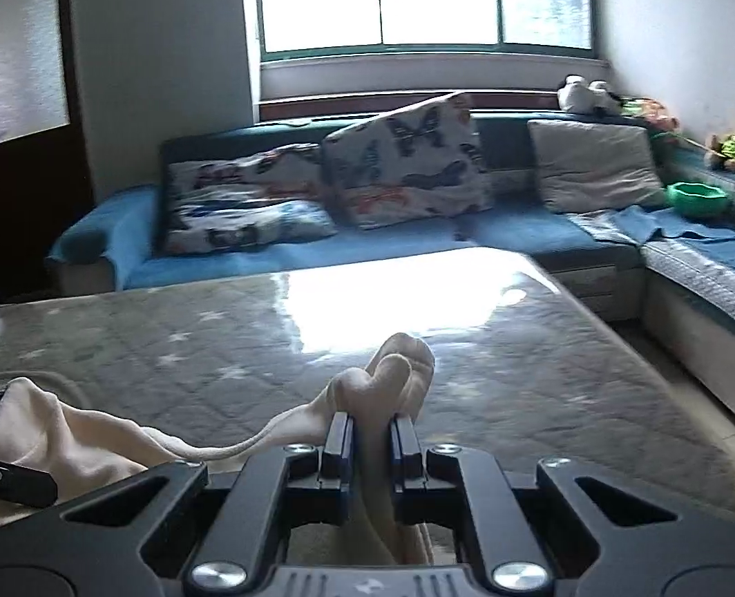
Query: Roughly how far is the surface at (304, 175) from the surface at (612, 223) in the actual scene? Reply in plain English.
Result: The distance of the surface at (304, 175) from the surface at (612, 223) is about 1.21 metres.
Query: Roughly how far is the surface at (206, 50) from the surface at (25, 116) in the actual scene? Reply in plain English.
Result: The distance of the surface at (206, 50) from the surface at (25, 116) is about 1.14 metres.
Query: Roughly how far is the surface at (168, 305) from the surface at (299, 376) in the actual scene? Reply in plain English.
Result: The distance of the surface at (168, 305) from the surface at (299, 376) is about 0.24 metres.
